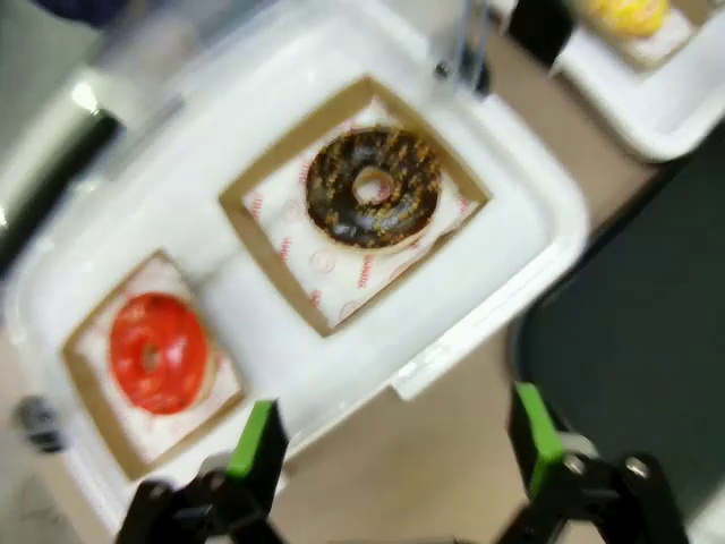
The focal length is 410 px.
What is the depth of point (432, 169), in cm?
26.1
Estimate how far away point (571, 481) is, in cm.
8.2
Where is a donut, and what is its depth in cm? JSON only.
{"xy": [391, 155], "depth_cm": 26.5}
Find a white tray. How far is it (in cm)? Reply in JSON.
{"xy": [315, 45], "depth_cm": 32.1}
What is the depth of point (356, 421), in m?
0.279
